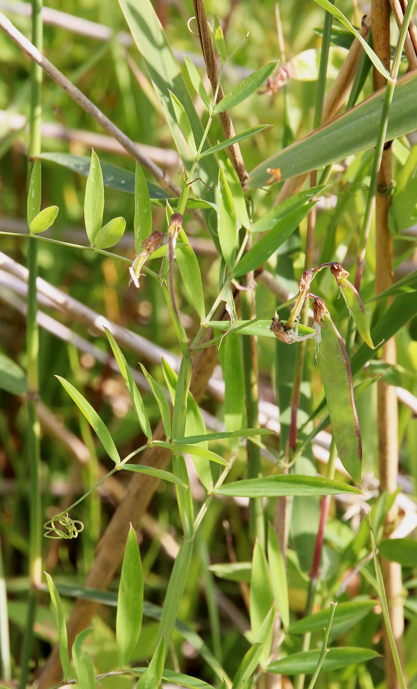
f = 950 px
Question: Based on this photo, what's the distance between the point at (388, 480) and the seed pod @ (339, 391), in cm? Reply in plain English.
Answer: The segment joining the point at (388, 480) and the seed pod @ (339, 391) has a length of 11.2 cm.

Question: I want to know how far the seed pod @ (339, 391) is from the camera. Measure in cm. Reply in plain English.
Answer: In camera coordinates, the seed pod @ (339, 391) has a depth of 22.3 cm.

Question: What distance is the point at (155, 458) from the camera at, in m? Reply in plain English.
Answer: The depth of the point at (155, 458) is 0.301 m.

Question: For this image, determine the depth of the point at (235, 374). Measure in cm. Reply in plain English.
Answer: Looking through the camera, the point at (235, 374) is about 26.4 cm away.

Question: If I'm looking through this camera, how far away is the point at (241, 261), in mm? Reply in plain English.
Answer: The distance from the camera to the point at (241, 261) is 236 mm.

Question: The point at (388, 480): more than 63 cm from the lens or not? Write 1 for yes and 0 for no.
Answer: 0

